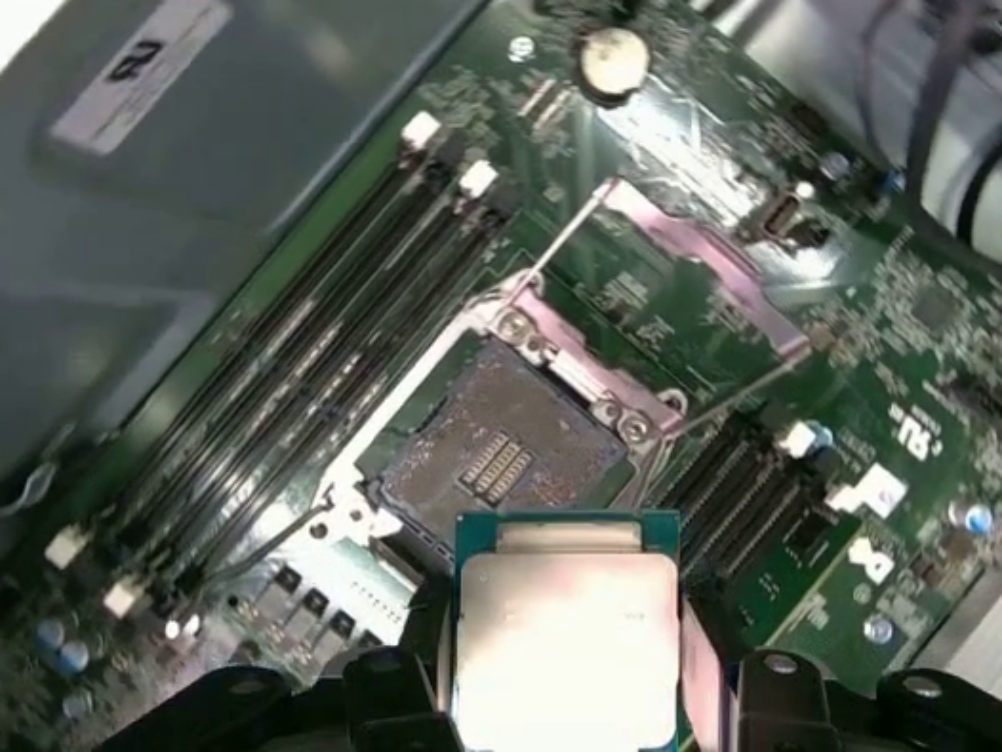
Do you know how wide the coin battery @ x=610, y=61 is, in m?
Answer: 0.02
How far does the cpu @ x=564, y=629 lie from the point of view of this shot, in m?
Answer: 0.15
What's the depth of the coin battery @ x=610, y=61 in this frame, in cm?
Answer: 22
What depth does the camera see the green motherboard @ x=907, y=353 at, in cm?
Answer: 23
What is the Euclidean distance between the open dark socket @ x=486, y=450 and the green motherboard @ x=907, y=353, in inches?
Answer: 5
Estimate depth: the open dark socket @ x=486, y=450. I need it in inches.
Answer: 9
